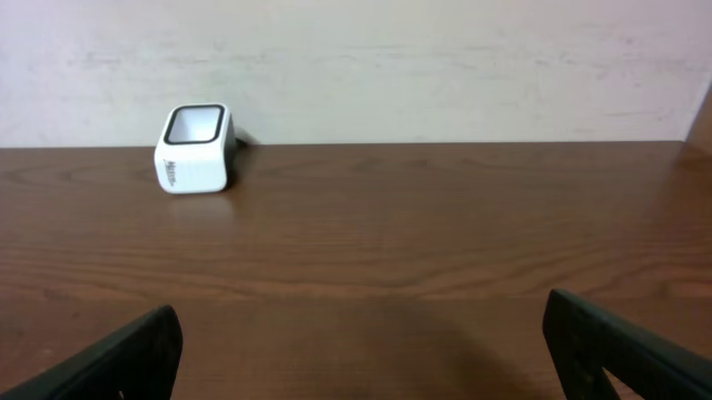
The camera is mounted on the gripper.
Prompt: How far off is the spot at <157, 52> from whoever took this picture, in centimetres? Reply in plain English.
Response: Along the camera's viewing axis, the spot at <157, 52> is 54.4 cm out.

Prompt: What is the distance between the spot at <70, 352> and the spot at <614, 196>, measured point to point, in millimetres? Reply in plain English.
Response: The distance of the spot at <70, 352> from the spot at <614, 196> is about 594 mm.

